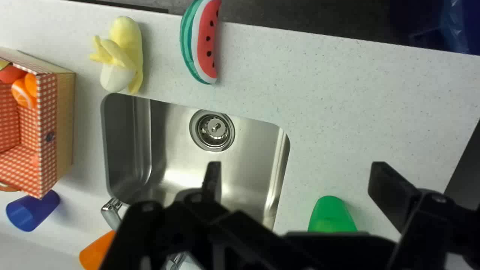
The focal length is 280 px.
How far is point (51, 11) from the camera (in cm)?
49.8
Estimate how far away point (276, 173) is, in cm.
64.1
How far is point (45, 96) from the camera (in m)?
0.461
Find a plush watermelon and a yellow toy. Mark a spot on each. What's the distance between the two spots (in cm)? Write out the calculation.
Plush watermelon: pixel (200, 17), depth: about 39.4 cm
Yellow toy: pixel (119, 53), depth: about 42.0 cm
Difference in the image plane: about 13.5 cm
Depth difference = 42.0 - 39.4 = 2.6 cm
Distance = sqrt(difference in the image plane^2 + depth difference^2) = sqrt(13.5^2 + 2.6^2) = 13.7 cm
